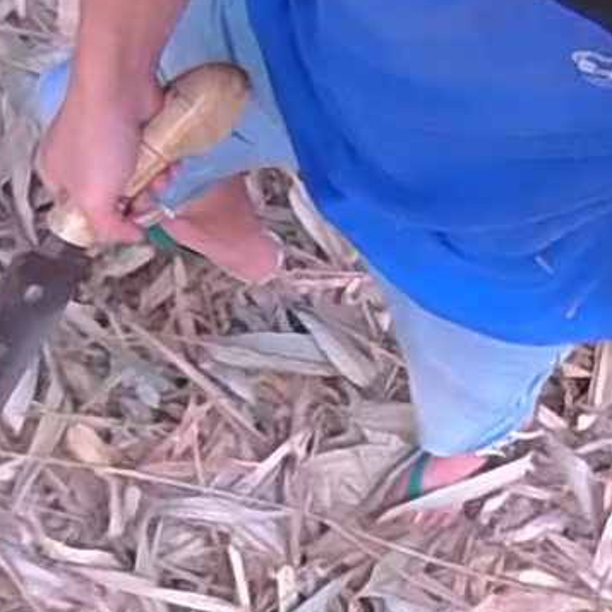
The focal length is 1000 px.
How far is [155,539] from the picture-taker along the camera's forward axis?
4.619 ft

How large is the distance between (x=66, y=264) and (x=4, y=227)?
68.5 centimetres

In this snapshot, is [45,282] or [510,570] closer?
[45,282]

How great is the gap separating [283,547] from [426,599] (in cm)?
21.8

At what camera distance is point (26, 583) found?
1.396 meters

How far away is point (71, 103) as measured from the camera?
61.7 centimetres

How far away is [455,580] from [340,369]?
13.67 inches

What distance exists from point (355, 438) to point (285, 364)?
16.3 cm

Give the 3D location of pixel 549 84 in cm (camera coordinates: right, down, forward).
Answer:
(7.8, -7.1, 31.5)

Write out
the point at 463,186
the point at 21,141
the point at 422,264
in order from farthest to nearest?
the point at 21,141 → the point at 422,264 → the point at 463,186

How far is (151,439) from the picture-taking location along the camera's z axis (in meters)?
1.391

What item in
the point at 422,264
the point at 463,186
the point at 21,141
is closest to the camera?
the point at 463,186

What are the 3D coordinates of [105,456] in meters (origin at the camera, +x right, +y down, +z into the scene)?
(-0.263, 0.199, 1.364)

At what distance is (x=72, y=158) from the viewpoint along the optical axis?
24.37 inches

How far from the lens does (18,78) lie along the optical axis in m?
1.353

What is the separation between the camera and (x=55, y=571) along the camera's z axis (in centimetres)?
140.4

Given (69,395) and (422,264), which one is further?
(69,395)

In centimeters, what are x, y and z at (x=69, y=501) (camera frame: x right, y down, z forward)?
(-31.8, 26.4, 140.4)

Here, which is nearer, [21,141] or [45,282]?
[45,282]

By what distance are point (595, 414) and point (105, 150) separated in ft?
3.139

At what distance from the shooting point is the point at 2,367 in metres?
0.738

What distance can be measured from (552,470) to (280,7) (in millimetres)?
936

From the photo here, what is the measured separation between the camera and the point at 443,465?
1.423m
